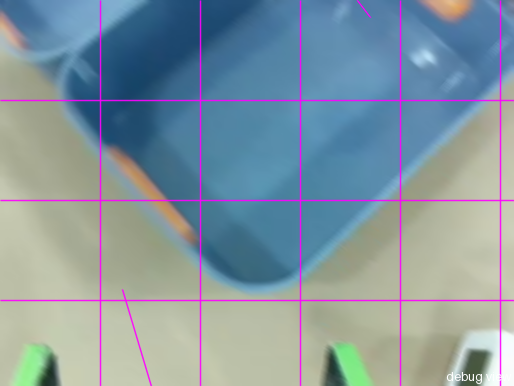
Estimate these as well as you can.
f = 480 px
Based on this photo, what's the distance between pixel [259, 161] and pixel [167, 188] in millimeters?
72
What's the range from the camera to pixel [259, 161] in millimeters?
356
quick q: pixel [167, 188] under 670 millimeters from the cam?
yes
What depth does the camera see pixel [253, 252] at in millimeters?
337
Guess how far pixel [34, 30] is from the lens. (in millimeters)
406
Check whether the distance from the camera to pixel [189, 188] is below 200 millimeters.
no
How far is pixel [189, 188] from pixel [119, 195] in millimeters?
58
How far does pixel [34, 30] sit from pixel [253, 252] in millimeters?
299
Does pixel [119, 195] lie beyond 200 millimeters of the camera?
yes
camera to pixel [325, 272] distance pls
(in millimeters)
336
